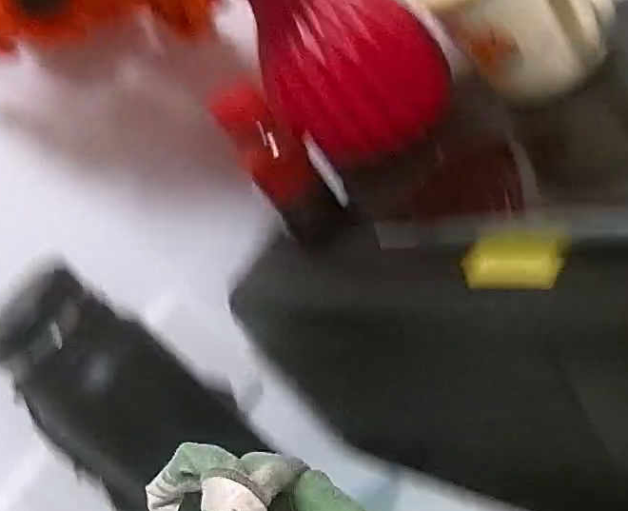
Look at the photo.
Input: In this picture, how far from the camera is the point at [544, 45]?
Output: 12.8 inches
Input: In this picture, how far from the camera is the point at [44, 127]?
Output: 15.6 inches
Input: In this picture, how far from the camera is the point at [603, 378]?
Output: 10.5 inches
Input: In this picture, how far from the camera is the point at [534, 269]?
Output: 10.9 inches
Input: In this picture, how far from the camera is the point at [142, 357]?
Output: 13.3 inches
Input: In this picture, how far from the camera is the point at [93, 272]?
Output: 16.3 inches
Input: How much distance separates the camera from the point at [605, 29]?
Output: 13.2 inches
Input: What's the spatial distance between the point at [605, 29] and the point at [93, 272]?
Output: 12.6 inches
